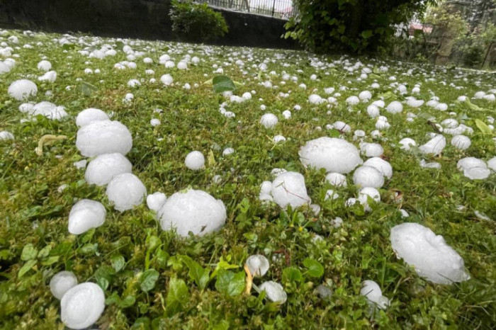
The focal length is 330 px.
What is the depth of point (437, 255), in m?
0.25
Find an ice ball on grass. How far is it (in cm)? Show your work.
Pixel: (427, 253)
Edge pixels: (392, 228), (465, 280)
Size in the image = sqrt((465 - 392)^2 + (280 - 228)^2) = 90 px
Real size ≈ 6.9 cm
Depth = focal length * real size / size in the image = 330 * 6.9 / 90 = 25.3 cm
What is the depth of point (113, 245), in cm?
25.7
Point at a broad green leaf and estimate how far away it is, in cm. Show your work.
Pixel: (176, 296)
Edge pixels: (171, 316), (180, 280)
Size in the image = sqrt((180 - 171)^2 + (316 - 280)^2) = 37 px
Real size ≈ 2.5 cm
Depth = focal length * real size / size in the image = 330 * 2.5 / 37 = 22.3 cm
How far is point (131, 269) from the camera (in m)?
0.24
